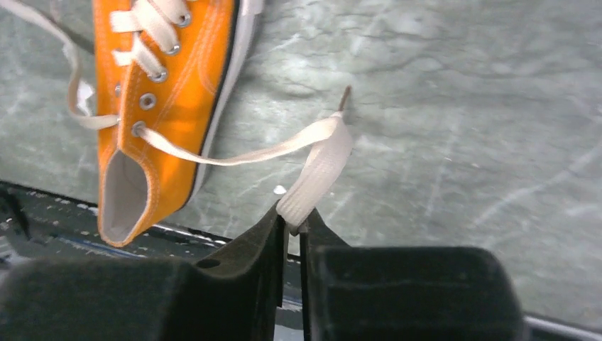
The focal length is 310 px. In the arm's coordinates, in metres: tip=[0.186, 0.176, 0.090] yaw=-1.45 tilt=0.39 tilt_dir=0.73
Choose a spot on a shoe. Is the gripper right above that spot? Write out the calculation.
Shoe: pixel (172, 42)
Going straight down, the gripper lands at: (326, 134)
Error right in the picture ~ -0.073 m
Error up in the picture ~ 0.067 m
Picture right, in the arm's axes = (cos(yaw), sin(yaw)) = (cos(-1.45), sin(-1.45)) = (0.121, -0.993)
Picture up, in the arm's axes = (-sin(yaw), cos(yaw)) = (0.993, 0.121)
Move = error right * picture right + error up * picture up = -0.073 * (0.121, -0.993) + 0.067 * (0.993, 0.121) = (0.058, 0.081) m
Goal = tip + move = (0.186, 0.176) + (0.058, 0.081) = (0.244, 0.257) m
Length of the move = sqrt(0.058**2 + 0.081**2) = 0.100 m
Lined up (within 0.02 m)? 0.100 >= 0.02, so no
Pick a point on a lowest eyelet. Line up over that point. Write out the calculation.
Lowest eyelet: pixel (147, 102)
Going straight down, the gripper lands at: (326, 134)
Error right in the picture ~ -0.092 m
Error up in the picture ~ 0.035 m
Picture right, in the arm's axes = (cos(yaw), sin(yaw)) = (cos(-1.45), sin(-1.45)) = (0.121, -0.993)
Picture up, in the arm's axes = (-sin(yaw), cos(yaw)) = (0.993, 0.121)
Move = error right * picture right + error up * picture up = -0.092 * (0.121, -0.993) + 0.035 * (0.993, 0.121) = (0.024, 0.096) m
Goal = tip + move = (0.186, 0.176) + (0.024, 0.096) = (0.210, 0.272) m
Length of the move = sqrt(0.024**2 + 0.096**2) = 0.099 m
Lined up to begin with (within 0.02 m)? 0.099 >= 0.02, so no
